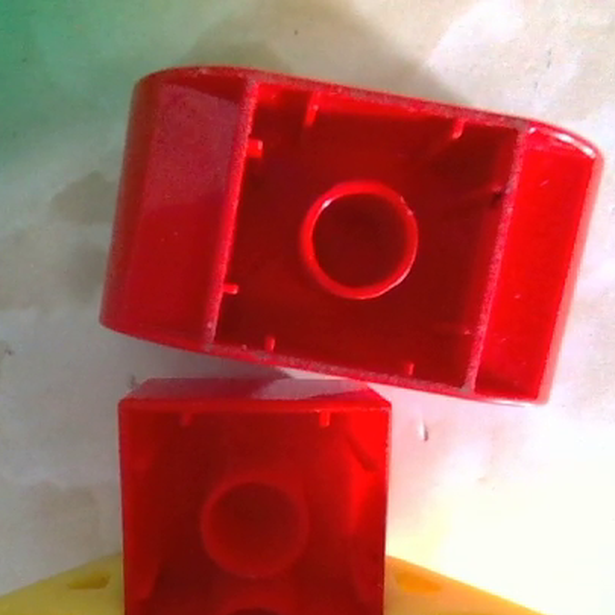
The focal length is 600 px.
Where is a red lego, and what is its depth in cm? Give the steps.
Position in the image: (255, 479)
Opposite edges: (125, 554), (383, 554)
Size in the image = 383 − 125 = 258 px
True size ≈ 3.0 cm
Depth = focal length × true size ÷ size in the image = 600 × 3.0 ÷ 258 = 7.0 cm
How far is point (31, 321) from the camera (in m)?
0.092
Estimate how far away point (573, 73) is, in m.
0.086
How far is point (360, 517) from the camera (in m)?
0.069
